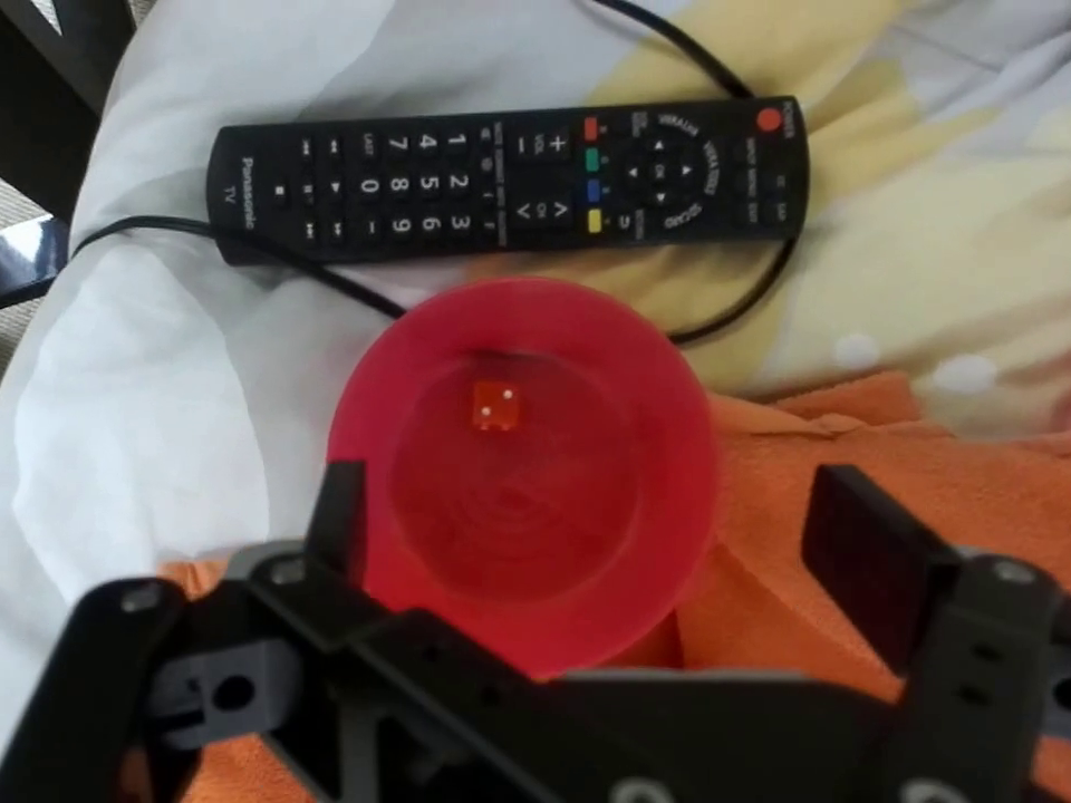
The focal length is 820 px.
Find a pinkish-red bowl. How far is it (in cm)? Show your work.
Pixel: (679, 492)
Edges: (348, 381), (705, 551)
Apparent size = √((705 − 348)² + (551 − 381)²) = 395 px
True size ≈ 11.9 cm
Depth = focal length × true size ÷ apparent size = 820 × 11.9 ÷ 395 = 24.7 cm
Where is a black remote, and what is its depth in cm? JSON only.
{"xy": [508, 181], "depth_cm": 29.0}
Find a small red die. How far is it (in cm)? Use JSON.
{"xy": [497, 406], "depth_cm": 28.9}
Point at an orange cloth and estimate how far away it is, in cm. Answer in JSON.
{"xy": [1038, 492], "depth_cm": 24.6}
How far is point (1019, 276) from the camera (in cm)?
29.8
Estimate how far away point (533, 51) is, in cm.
30.6
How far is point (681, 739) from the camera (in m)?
0.086
